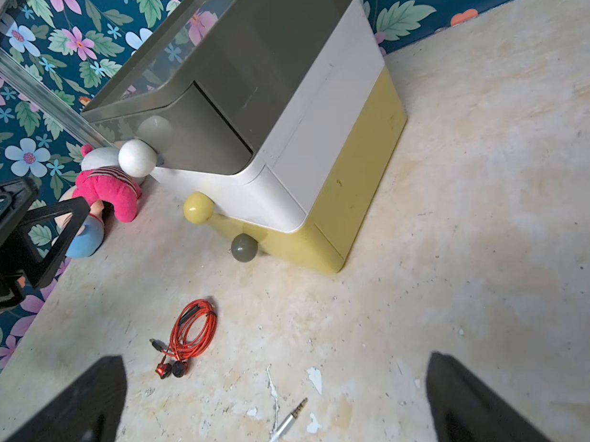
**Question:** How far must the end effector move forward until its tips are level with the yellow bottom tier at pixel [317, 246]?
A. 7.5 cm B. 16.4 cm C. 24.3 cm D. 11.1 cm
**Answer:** B.

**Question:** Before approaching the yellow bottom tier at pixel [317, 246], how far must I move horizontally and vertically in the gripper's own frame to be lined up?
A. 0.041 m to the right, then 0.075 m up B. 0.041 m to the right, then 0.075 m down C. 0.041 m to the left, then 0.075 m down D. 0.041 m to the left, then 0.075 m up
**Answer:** B.

